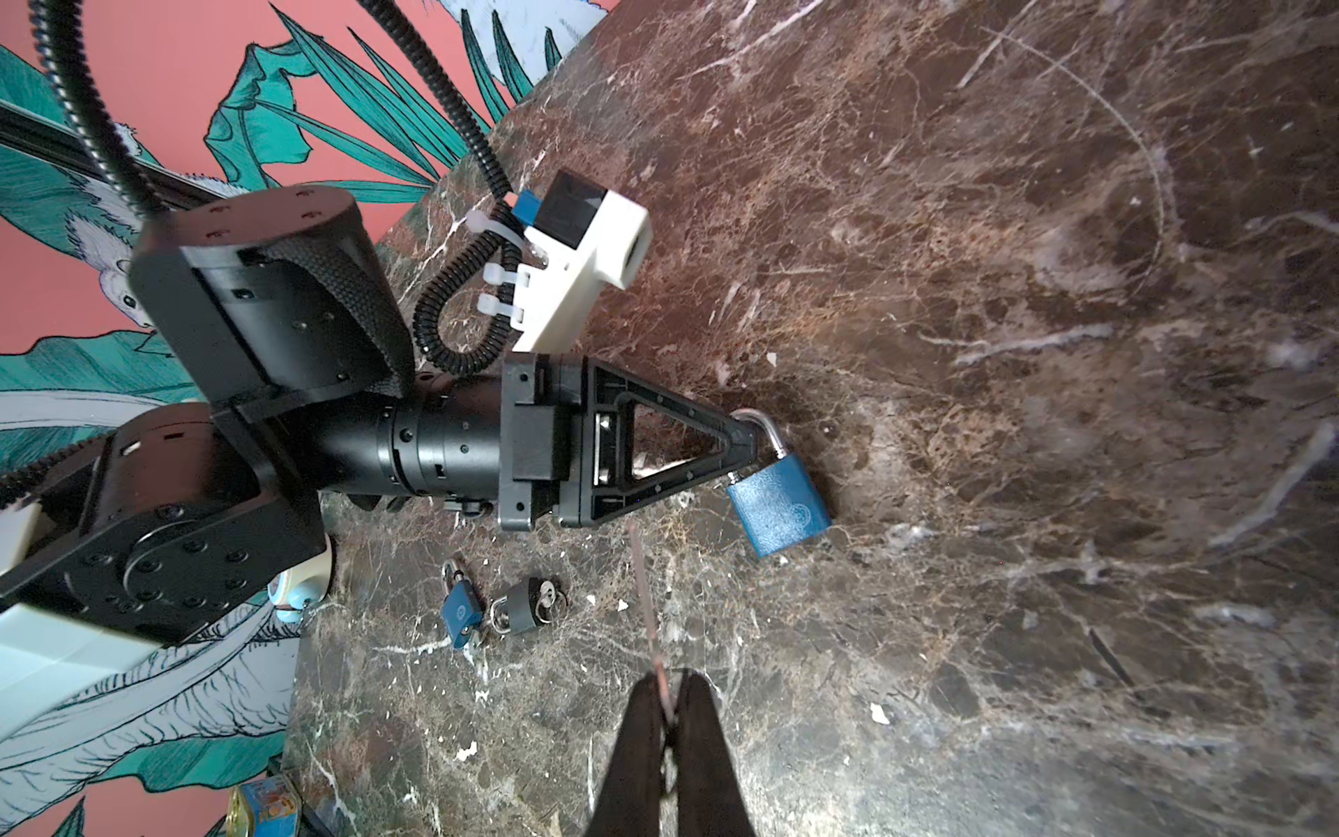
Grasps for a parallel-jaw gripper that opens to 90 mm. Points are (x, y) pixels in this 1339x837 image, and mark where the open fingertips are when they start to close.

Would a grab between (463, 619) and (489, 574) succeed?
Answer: No

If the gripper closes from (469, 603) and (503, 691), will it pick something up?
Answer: No

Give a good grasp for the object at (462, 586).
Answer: [[446, 635], [487, 577]]

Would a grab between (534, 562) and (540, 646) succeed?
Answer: Yes

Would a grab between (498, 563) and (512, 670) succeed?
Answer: No

